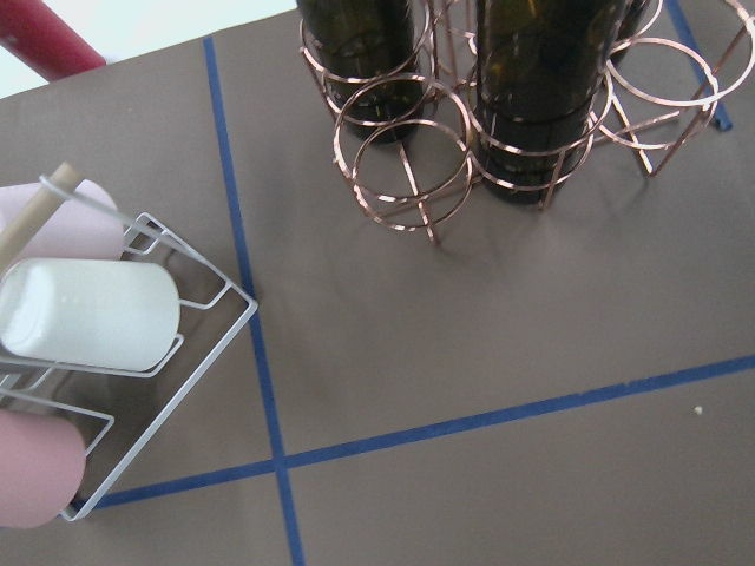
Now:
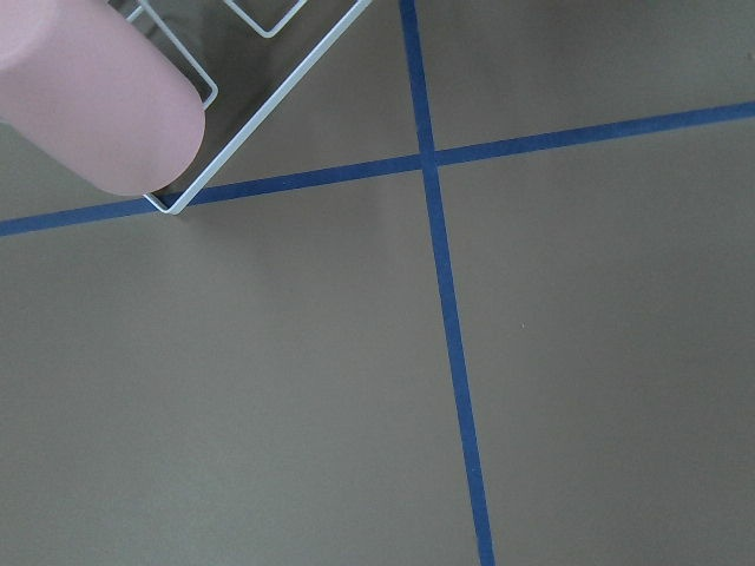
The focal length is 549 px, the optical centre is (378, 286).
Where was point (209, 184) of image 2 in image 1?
[109, 491]
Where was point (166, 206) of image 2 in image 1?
[74, 514]
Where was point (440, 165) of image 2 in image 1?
[290, 468]
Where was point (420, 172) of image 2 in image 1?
[274, 474]
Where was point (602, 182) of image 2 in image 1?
[422, 476]
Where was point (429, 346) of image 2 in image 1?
out of view
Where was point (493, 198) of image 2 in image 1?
[334, 495]
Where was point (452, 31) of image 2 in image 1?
[294, 358]
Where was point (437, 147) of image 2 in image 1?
[286, 453]
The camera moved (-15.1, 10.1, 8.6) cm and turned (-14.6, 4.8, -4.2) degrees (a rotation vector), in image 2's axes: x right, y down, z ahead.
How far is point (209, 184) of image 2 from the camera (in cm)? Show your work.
Same point in image 1: (109, 491)
Lens distortion: small
Without the rotation = (109, 491) rotated by (14.6, -4.8, 4.2) degrees = (57, 327)
Disparity in x = 57 − 209 = -152 px
Pixels from centre = 57 − 378 = -321 px
Depth = (focal length × move right − pixels from centre × move ahead) ÷ disparity = (549 × (-15.1) − (-321) × 8.6) ÷ (-152) = (-8289.9 − (-2760.6)) ÷ (-152) = -5529.3 ÷ (-152) = 36.4 cm
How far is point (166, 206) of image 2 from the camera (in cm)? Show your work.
Same point in image 1: (74, 514)
Lens distortion: small
Without the rotation = (74, 514) rotated by (14.6, -4.8, 4.2) degrees = (23, 346)
Disparity in x = 23 − 166 = -143 px
Pixels from centre = 23 − 378 = -355 px
Depth = (focal length × move right − pixels from centre × move ahead) ÷ disparity = (549 × (-15.1) − (-355) × 8.6) ÷ (-143) = (-8289.9 − (-3053)) ÷ (-143) = -5236.9 ÷ (-143) = 36.6 cm
